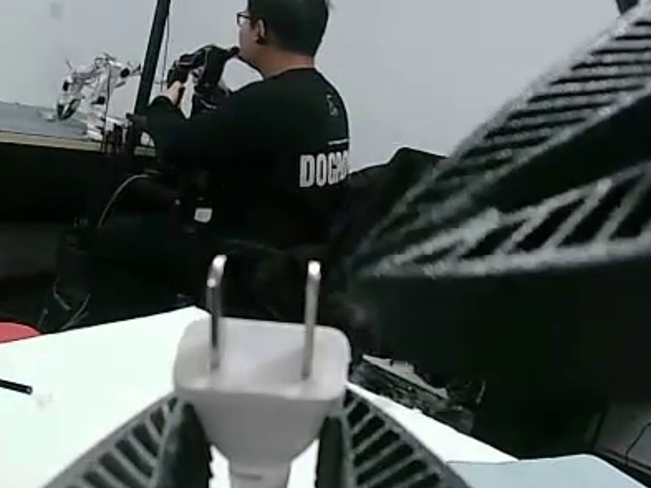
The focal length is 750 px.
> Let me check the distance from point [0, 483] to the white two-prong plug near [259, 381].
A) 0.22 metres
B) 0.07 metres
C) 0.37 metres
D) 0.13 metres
C
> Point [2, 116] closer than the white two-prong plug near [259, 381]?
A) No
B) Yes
A
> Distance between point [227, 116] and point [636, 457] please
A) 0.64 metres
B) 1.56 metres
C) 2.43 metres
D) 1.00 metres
B
